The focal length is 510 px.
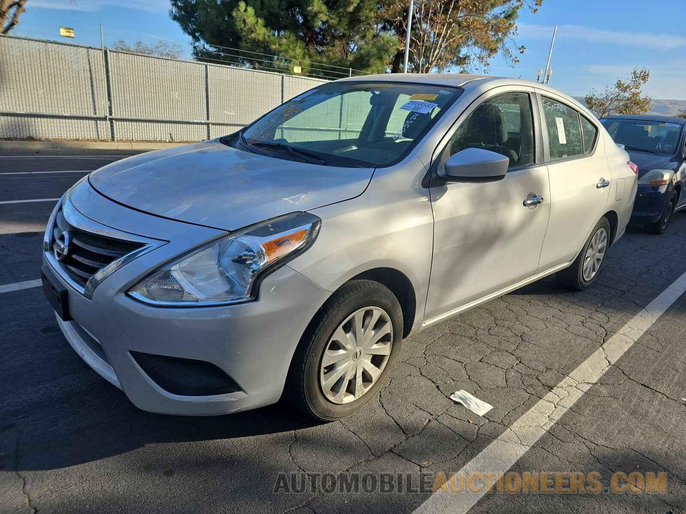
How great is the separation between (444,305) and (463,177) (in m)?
0.74

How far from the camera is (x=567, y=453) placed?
2.43 meters

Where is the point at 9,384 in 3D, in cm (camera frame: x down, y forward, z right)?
(65, 258, -170)

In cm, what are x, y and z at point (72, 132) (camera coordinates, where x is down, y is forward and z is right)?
(-364, 1475, -789)

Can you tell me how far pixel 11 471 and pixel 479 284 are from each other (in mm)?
2518

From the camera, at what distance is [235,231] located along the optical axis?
6.75 feet

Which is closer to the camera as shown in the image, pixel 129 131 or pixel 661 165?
pixel 661 165

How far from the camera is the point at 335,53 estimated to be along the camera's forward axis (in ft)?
73.0

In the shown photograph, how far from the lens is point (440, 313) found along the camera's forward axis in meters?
2.94

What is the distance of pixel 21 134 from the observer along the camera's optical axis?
44.9 feet

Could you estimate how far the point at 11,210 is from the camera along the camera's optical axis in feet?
19.3

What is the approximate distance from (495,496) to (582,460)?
0.55 meters

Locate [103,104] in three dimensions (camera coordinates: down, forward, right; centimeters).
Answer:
(-459, 1518, -719)

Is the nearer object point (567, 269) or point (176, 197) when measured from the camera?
point (176, 197)

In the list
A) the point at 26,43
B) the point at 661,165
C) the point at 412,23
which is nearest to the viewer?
the point at 661,165

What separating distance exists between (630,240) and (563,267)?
330cm

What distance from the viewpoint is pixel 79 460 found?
7.02 feet

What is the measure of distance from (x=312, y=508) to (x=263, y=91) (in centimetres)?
1921

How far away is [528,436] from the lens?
254 cm

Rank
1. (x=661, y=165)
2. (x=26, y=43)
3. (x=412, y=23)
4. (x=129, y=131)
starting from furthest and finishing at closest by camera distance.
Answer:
(x=412, y=23), (x=129, y=131), (x=26, y=43), (x=661, y=165)

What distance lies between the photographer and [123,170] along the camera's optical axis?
2.78 meters

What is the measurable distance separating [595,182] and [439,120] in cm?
184

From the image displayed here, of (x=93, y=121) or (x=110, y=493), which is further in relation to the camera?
(x=93, y=121)
